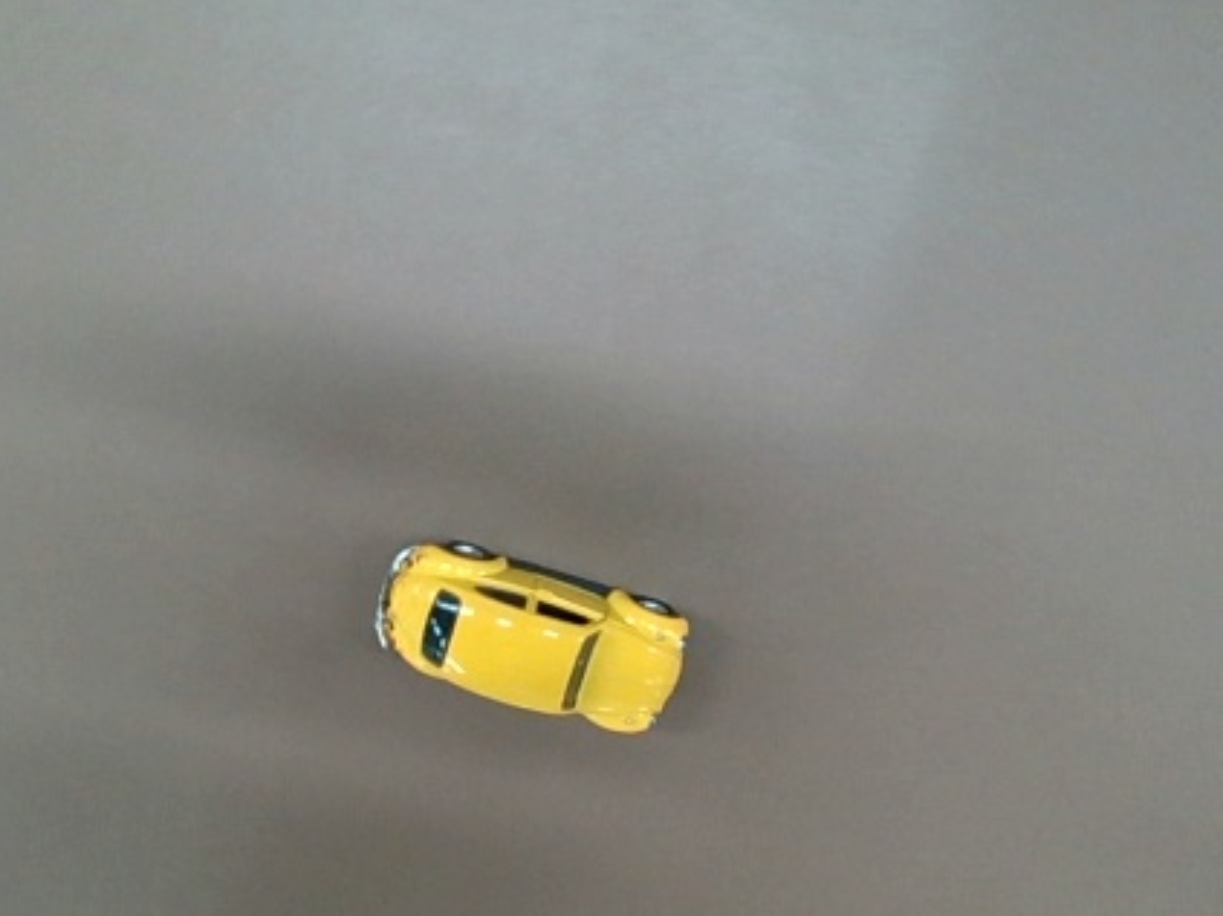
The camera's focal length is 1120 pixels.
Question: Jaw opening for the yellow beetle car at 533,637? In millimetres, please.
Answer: 49 millimetres

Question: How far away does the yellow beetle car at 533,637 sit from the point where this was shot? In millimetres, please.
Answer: 371 millimetres

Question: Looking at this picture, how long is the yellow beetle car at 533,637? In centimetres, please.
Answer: 10.7 centimetres

